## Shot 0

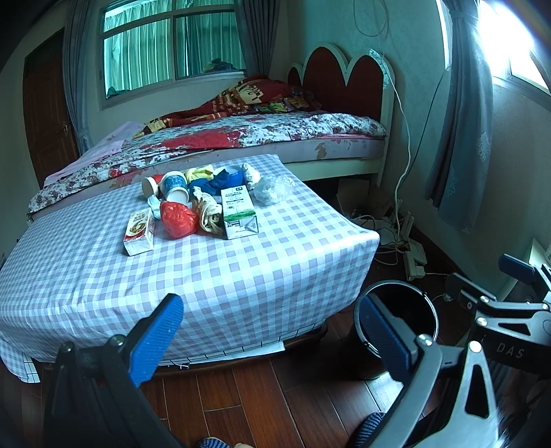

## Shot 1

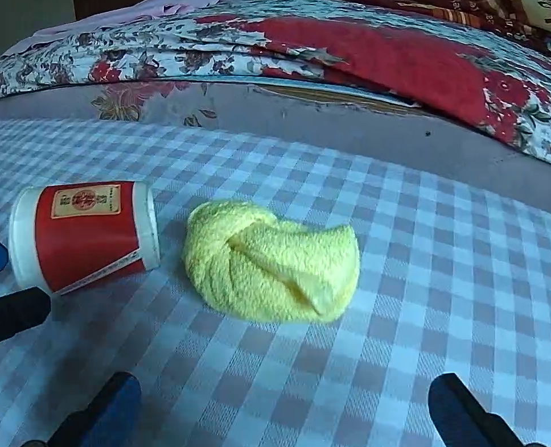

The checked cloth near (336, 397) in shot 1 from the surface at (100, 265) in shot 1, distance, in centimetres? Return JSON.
{"answer_cm": 13.8}

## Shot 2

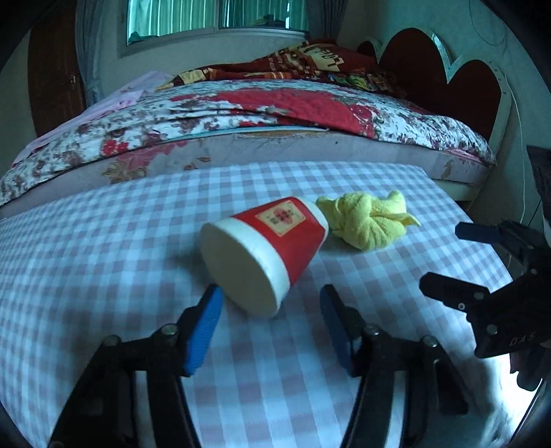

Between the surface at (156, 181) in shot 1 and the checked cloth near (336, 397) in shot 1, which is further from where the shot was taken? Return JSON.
{"answer": "surface at (156, 181) in shot 1"}

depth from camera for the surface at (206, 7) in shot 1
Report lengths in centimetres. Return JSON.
{"answer_cm": 75.9}

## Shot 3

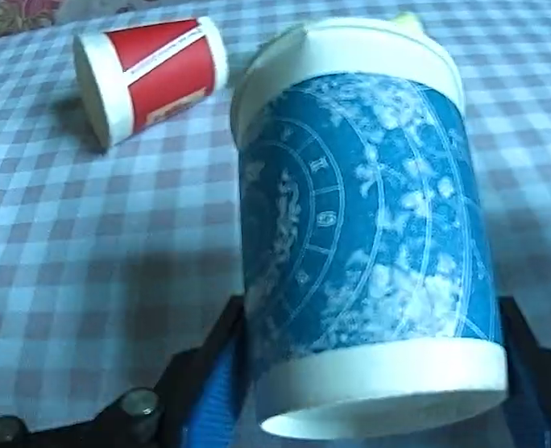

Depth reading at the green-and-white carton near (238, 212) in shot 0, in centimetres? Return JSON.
{"answer_cm": 34.8}

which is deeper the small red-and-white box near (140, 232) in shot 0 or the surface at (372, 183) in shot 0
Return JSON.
{"answer": "surface at (372, 183) in shot 0"}

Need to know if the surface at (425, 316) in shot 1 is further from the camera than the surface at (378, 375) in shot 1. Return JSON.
{"answer": true}

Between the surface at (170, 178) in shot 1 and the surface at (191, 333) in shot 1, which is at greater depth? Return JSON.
{"answer": "surface at (170, 178) in shot 1"}

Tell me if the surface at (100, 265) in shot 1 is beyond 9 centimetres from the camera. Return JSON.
{"answer": true}

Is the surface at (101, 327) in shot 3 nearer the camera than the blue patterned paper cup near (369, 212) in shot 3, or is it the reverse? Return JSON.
{"answer": "blue patterned paper cup near (369, 212) in shot 3"}

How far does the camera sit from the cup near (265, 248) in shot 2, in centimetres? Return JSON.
{"answer_cm": 11.7}

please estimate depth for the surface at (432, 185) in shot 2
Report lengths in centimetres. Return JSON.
{"answer_cm": 29.7}

